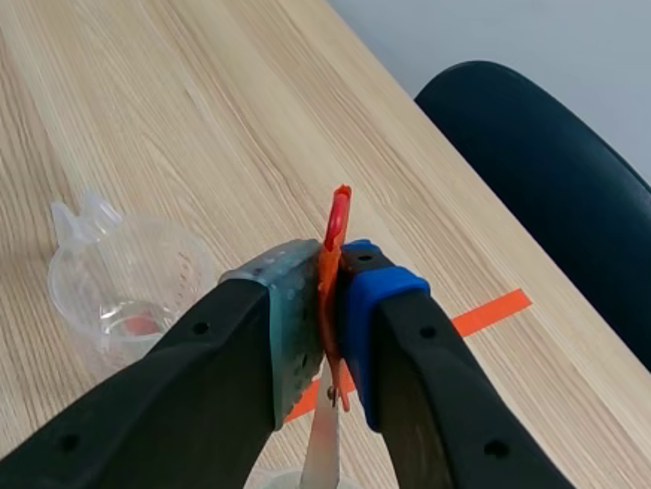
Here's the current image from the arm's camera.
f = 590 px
[request] Give me the depth of point <368, 84>.
(1) 69.2 cm
(2) 721.2 cm
(3) 330.2 cm
(4) 151.1 cm
[reply] (1) 69.2 cm
[request] Roughly how far is point <368, 84> from point <215, 433> in the actual scene?
(1) 64.6 cm
(2) 40.5 cm
[reply] (1) 64.6 cm
[request] How far away from the viewer does point <160, 456> sit?
(1) 28.9 cm
(2) 18.3 cm
(3) 7.4 cm
(4) 11.6 cm
[reply] (3) 7.4 cm
[request] please estimate depth for point <475, 82>
(1) 32.8 cm
(2) 66.4 cm
[reply] (2) 66.4 cm
